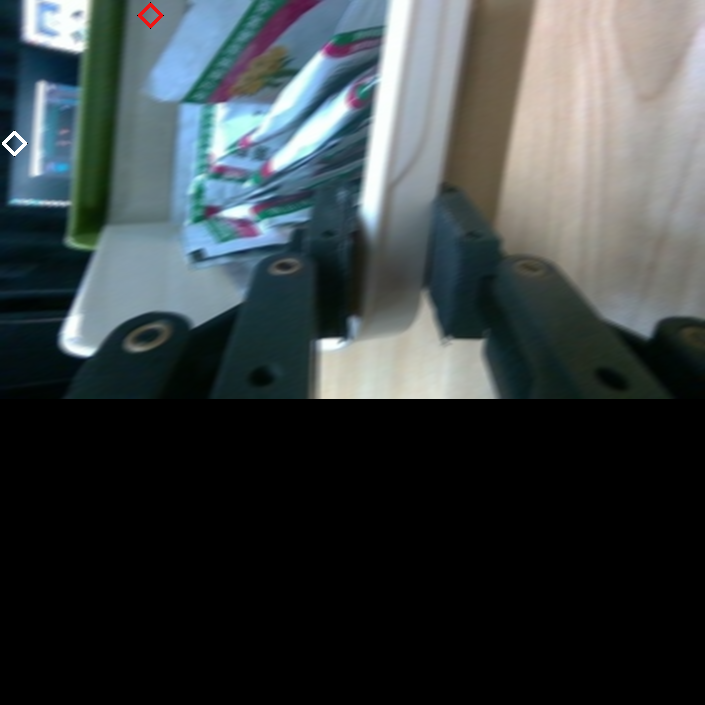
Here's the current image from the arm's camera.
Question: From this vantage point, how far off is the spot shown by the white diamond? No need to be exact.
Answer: 1486 mm.

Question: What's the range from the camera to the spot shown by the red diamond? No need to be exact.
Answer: 166 mm.

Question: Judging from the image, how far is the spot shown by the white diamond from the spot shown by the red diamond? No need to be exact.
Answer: 1864 mm.

